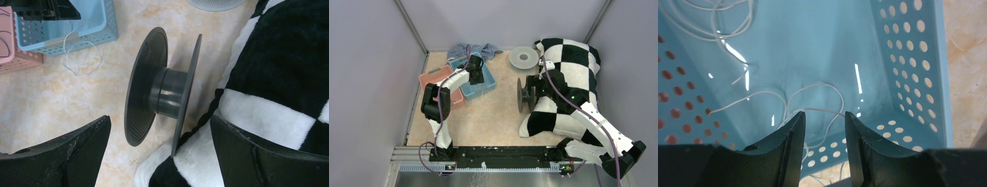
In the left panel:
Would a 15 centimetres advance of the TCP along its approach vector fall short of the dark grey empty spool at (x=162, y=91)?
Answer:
no
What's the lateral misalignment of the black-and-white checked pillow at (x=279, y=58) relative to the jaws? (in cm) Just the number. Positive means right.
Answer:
14.5
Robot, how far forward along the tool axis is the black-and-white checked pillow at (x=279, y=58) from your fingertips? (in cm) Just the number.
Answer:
8.4
